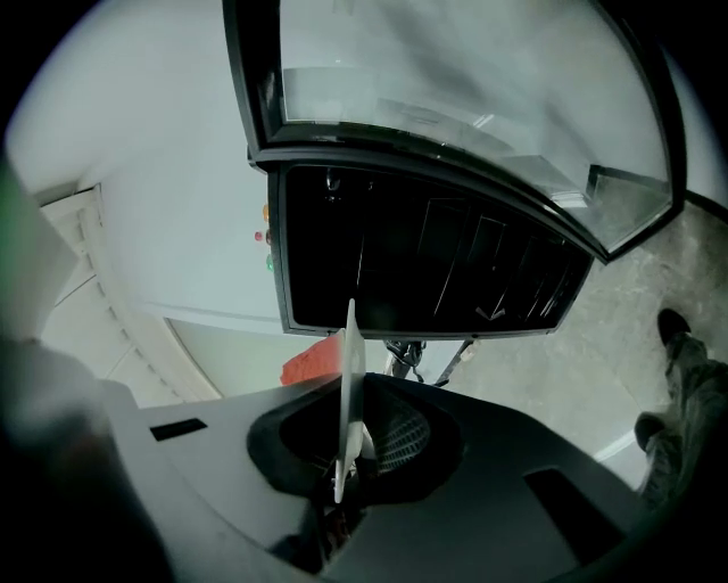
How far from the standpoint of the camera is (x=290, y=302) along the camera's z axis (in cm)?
35.6

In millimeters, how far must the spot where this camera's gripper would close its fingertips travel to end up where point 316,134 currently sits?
257

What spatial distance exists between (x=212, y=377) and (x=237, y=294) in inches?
65.21

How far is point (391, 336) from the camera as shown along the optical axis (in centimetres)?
41.1

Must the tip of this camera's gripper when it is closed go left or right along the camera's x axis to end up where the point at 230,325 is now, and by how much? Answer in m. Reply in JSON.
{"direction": "left", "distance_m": 0.780}

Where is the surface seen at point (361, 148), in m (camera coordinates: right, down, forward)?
(-0.002, -0.175, 0.177)

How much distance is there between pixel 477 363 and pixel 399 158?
126.2 centimetres

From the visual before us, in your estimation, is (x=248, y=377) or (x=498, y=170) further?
(x=248, y=377)

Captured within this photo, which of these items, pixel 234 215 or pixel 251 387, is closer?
pixel 234 215

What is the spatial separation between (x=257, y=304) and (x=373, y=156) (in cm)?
81.7

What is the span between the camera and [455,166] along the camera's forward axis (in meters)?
0.192

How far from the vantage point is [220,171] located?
1.323ft

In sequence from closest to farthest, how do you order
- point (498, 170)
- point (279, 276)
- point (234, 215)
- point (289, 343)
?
1. point (498, 170)
2. point (279, 276)
3. point (234, 215)
4. point (289, 343)

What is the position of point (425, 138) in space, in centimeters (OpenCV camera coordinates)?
(8.2, -19.9, 17.4)

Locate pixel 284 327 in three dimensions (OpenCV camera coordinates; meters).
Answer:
(-0.188, 0.090, 0.388)

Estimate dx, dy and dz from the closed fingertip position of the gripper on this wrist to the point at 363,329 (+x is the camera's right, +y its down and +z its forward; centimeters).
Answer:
(0.8, 4.0, 29.2)

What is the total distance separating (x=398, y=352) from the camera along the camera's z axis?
1.046m

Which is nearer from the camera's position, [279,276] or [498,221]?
[279,276]

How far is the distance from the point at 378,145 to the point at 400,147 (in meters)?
0.029

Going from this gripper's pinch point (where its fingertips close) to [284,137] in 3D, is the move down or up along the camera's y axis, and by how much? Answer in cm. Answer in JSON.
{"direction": "up", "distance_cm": 24.7}

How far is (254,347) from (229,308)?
1.722 feet

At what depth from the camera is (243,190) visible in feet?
1.478

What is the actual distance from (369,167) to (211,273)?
0.818 meters

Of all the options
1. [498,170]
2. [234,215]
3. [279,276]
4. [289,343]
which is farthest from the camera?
[289,343]

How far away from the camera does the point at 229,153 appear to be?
1.241 feet

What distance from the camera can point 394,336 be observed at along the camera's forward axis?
0.411 meters

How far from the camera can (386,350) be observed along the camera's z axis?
47.38 inches
